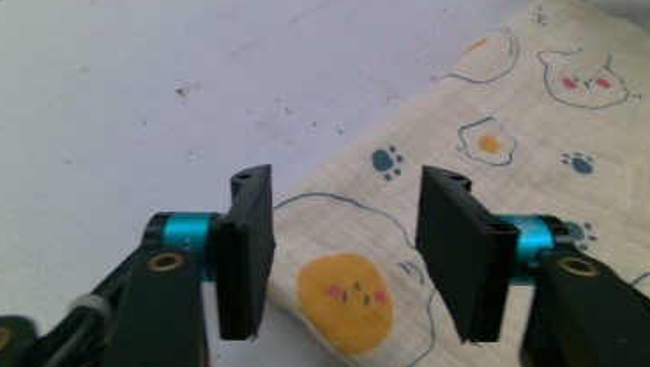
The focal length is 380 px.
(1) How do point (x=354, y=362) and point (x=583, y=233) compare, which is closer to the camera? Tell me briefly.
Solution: point (x=354, y=362)
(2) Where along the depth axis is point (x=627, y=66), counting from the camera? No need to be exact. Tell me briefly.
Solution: 10 in, roughly.
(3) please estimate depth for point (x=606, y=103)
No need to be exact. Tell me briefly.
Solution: I'd say 9 in.
